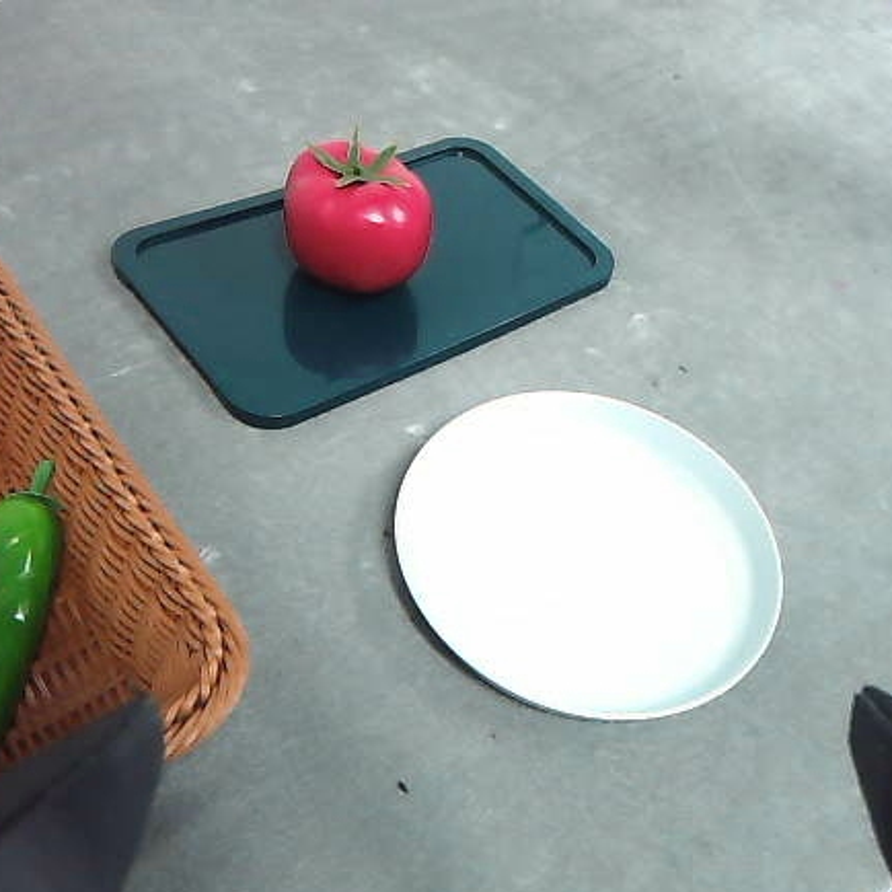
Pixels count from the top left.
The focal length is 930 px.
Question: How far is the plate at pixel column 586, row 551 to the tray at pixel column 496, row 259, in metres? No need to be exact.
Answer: About 0.22 m.

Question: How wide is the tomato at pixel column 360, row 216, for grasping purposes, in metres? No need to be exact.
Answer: About 0.08 m.

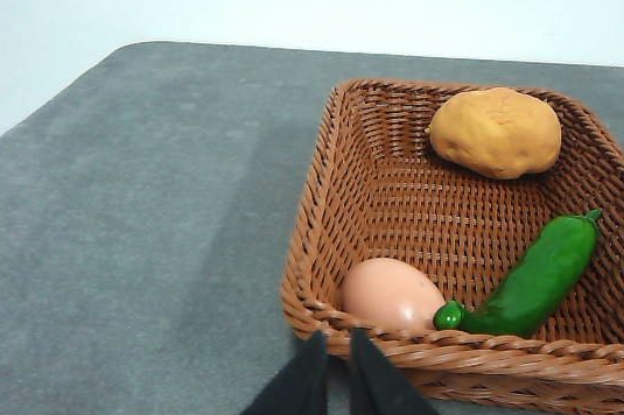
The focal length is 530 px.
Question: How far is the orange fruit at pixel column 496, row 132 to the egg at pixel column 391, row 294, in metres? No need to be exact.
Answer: About 0.18 m.

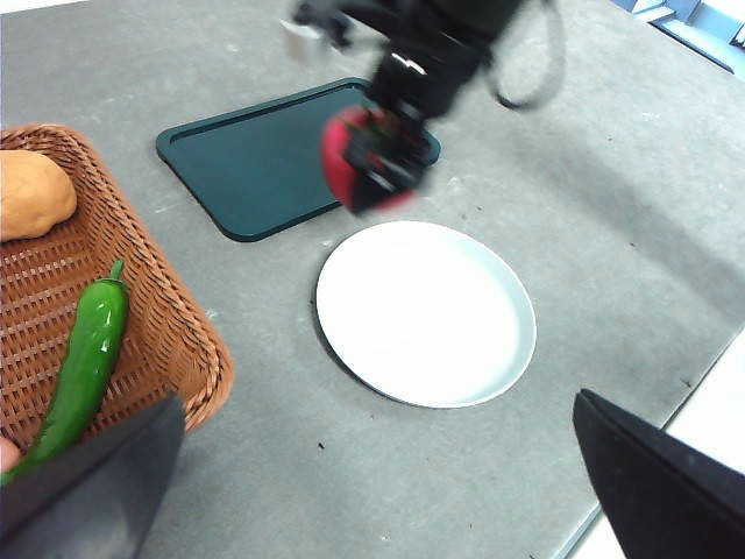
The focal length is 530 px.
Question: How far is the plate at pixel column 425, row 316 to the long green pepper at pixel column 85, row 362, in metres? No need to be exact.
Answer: About 0.25 m.

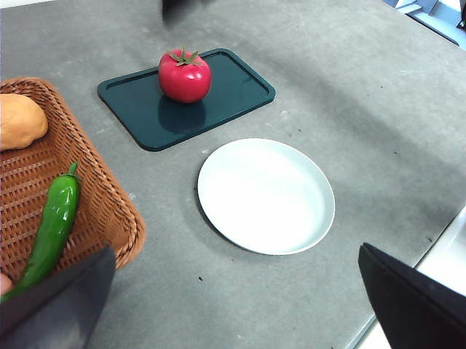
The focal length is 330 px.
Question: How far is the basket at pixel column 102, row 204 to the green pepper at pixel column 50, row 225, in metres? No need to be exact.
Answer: About 0.05 m.

